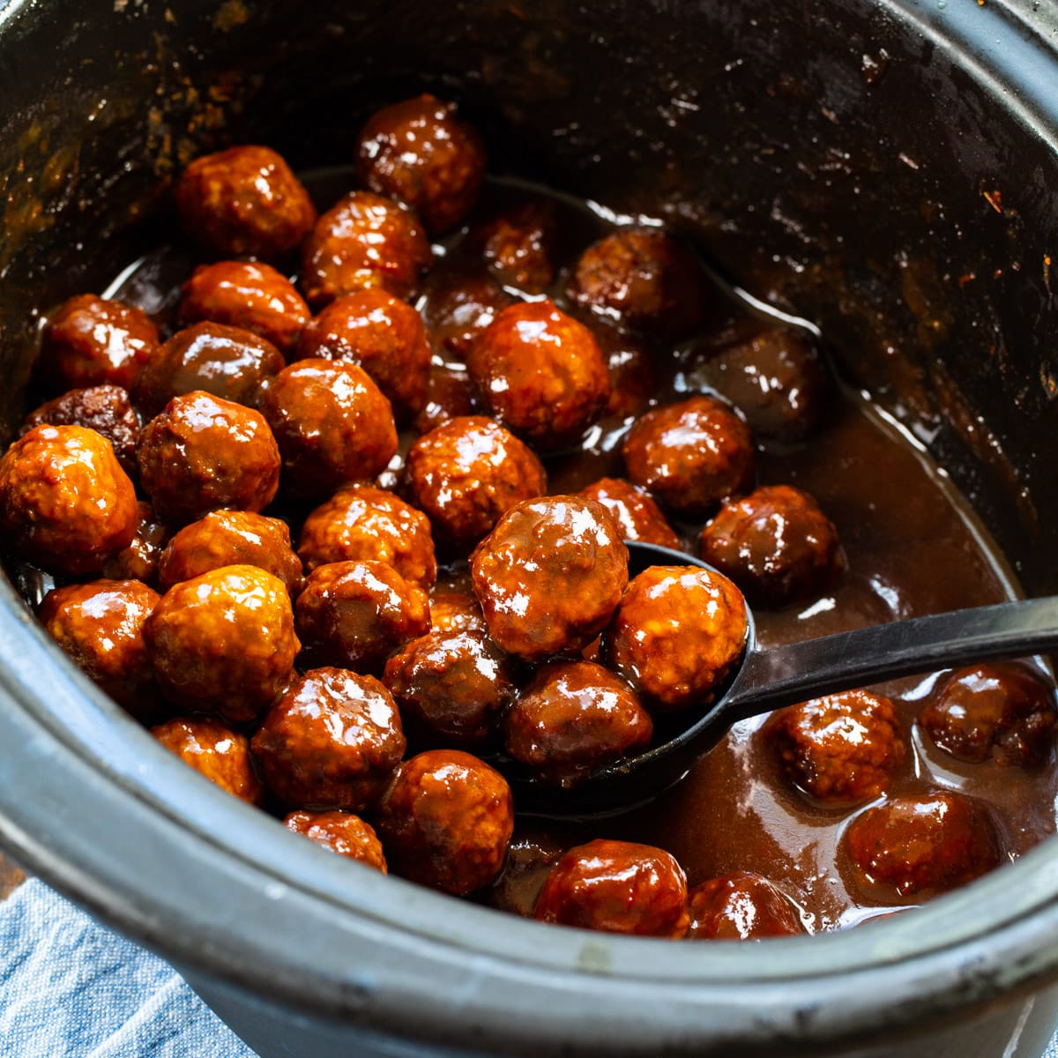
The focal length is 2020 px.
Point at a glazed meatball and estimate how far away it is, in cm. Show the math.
Pixel: (549, 575)
Edge pixels: (504, 649), (596, 502)
Apparent size = sqrt((596 - 504)**2 + (649 - 502)**2) = 173 px
True size ~ 3.1 cm
Depth = focal length * true size / apparent size = 2020 * 3.1 / 173 = 36.2 cm
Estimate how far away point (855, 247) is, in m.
0.451
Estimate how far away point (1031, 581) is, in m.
0.425
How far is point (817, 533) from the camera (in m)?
0.413
